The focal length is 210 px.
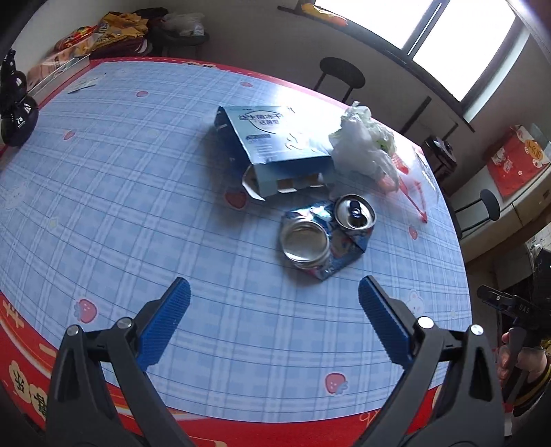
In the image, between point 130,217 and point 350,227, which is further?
point 350,227

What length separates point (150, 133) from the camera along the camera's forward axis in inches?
9.87

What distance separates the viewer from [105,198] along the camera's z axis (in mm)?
185

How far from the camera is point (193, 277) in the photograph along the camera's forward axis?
182 millimetres

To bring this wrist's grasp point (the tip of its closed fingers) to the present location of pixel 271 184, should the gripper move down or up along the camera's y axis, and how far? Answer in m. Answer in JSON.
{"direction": "up", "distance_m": 0.075}

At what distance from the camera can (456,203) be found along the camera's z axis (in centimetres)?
132.5

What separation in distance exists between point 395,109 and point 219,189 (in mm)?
1380

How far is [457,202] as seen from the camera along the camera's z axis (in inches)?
51.68

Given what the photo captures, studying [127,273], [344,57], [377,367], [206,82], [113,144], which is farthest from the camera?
[344,57]

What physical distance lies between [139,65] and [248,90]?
1.078 feet

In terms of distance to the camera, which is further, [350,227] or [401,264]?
[401,264]

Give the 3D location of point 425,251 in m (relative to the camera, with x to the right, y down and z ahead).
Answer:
(0.265, 0.054, 0.304)

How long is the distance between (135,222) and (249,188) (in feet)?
0.42

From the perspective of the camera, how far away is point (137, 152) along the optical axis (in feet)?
0.75

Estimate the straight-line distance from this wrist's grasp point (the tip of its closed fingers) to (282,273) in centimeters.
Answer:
8.4

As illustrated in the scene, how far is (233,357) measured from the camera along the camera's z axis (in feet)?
0.51

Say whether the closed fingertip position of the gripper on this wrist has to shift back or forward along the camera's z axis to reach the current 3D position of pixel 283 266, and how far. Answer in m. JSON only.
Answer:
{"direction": "forward", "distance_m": 0.085}

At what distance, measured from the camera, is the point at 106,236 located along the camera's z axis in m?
0.17

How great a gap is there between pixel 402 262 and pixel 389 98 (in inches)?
48.96

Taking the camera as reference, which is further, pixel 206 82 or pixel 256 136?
pixel 206 82

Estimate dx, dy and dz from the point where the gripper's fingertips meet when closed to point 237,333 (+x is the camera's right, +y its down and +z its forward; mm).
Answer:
(-34, 66, 38)

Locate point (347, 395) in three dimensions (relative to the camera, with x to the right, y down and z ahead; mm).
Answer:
(76, 186, 158)

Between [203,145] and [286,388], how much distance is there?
304 mm

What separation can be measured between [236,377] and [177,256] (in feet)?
0.41

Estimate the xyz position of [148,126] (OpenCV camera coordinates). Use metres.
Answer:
(-0.193, -0.145, 0.257)

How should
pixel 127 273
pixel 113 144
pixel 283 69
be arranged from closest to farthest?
pixel 127 273 < pixel 113 144 < pixel 283 69

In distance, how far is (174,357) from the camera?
0.14m
